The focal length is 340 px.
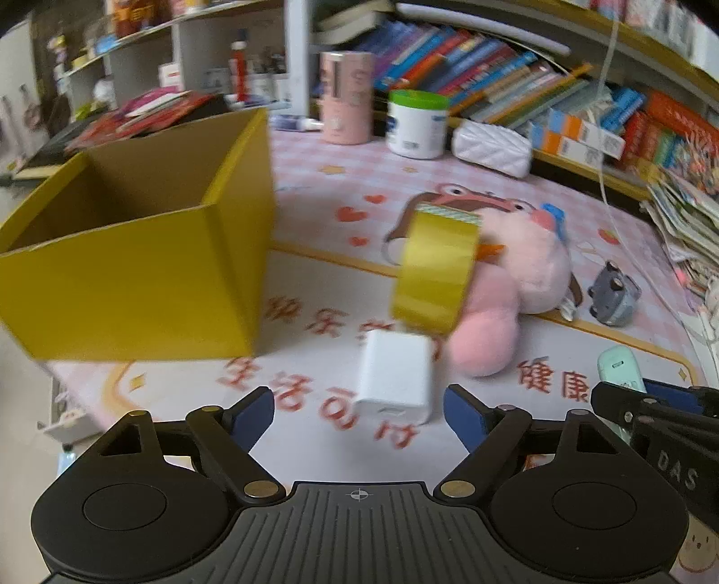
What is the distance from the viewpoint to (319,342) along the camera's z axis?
0.784 ft

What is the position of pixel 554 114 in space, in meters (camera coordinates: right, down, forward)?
(0.337, -0.341, 0.440)

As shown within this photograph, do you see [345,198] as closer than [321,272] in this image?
No

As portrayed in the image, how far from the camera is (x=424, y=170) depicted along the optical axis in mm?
458

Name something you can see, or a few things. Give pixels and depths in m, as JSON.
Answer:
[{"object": "white charger block", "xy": [396, 378], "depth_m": 0.192}, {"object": "open yellow box", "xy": [135, 252], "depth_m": 0.143}, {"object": "yellow tape roll", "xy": [434, 270], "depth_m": 0.196}]

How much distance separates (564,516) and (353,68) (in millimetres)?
562

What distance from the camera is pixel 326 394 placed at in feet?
0.693

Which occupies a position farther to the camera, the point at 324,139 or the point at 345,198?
the point at 324,139

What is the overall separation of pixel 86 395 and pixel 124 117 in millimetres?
756

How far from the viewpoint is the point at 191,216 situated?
138 mm

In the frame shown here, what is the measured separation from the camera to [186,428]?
84mm

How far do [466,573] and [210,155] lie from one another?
379 millimetres

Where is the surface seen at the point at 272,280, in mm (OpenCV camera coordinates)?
(-77, -25, 282)

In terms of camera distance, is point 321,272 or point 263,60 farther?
point 263,60

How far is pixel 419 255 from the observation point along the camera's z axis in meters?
0.198

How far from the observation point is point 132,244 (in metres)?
0.139

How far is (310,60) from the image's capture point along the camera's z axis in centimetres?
51.1

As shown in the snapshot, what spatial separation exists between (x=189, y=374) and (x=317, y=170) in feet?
1.115
